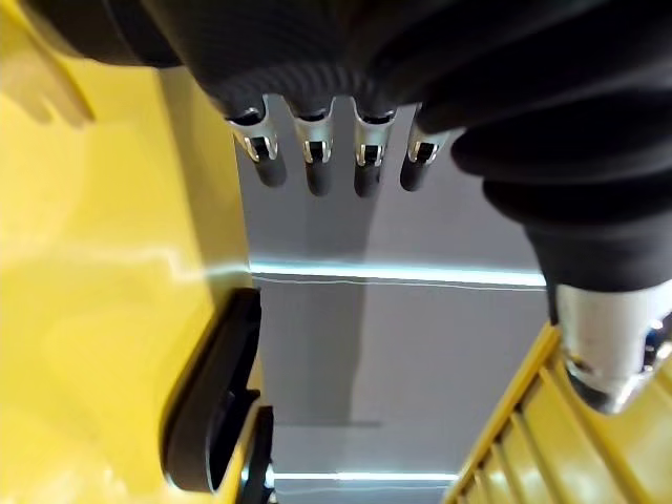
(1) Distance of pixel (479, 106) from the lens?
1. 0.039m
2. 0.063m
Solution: 2
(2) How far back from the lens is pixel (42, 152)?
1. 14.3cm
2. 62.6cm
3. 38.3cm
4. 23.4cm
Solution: 1
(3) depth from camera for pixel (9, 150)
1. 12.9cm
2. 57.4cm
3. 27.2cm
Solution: 1
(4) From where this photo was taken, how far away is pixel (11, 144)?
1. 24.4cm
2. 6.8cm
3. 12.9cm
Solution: 3
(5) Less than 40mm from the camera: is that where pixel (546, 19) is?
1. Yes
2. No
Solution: 2
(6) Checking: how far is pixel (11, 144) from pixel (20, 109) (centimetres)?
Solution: 1.5cm
